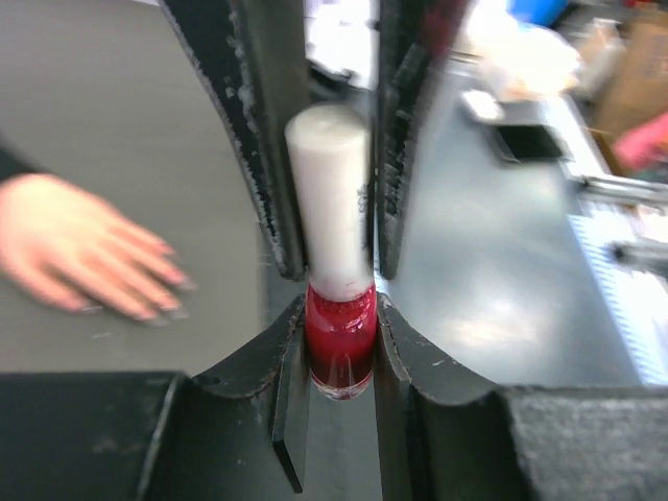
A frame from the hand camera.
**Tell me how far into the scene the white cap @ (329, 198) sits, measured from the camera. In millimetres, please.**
77 millimetres

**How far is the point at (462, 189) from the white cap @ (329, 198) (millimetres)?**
524 millimetres

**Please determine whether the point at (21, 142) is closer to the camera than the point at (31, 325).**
No

